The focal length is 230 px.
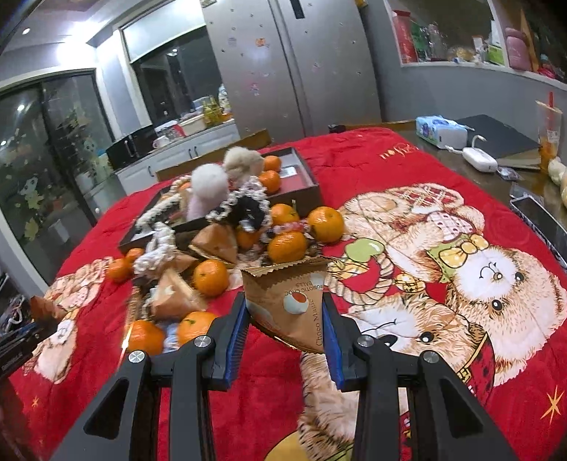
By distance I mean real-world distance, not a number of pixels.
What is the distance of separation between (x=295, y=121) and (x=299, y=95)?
0.171m

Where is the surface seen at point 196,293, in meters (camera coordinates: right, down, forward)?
(-0.086, 0.061, 0.205)

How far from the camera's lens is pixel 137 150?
64.14 inches

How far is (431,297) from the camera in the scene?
15.0 centimetres

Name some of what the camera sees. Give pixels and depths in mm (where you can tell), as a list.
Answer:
- white charger [480,158]
- tissue pack [440,131]: 400 mm
- drink cup [548,127]
- dark notebook [504,142]

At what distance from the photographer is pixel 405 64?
78.5 cm

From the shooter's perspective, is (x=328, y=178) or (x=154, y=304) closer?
(x=154, y=304)

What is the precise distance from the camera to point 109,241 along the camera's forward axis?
411mm

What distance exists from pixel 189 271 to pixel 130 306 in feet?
0.271

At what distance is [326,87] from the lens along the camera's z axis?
1116 mm

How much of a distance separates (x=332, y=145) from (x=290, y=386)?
1.693ft

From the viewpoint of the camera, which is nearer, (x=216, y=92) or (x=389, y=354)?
(x=389, y=354)

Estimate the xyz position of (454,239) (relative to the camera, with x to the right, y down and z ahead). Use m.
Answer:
(0.178, 0.007, 0.186)

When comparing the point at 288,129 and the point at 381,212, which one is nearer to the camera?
the point at 381,212

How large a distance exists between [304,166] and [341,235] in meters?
0.166

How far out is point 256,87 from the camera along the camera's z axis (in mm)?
1116

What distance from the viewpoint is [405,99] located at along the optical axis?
93.1cm

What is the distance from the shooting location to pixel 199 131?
1.650 m
